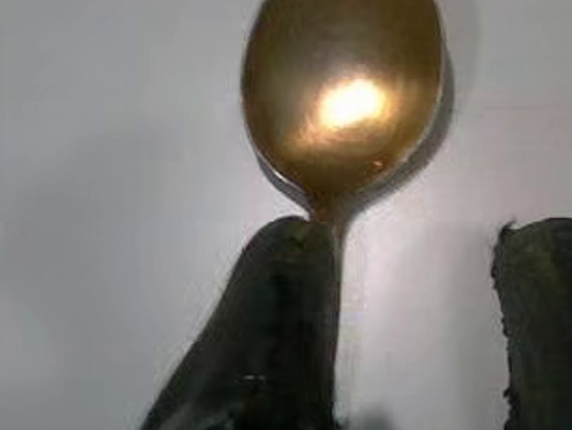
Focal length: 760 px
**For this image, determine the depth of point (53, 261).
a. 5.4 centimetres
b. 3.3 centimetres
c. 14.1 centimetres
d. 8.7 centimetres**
c.

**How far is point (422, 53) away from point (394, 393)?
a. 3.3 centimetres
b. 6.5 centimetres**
b.

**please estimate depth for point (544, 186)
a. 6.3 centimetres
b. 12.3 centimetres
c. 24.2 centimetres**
b.

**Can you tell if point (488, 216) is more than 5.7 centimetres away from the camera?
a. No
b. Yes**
b.

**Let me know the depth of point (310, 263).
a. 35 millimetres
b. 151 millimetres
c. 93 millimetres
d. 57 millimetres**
c.

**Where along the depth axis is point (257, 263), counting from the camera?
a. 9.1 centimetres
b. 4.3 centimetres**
a.

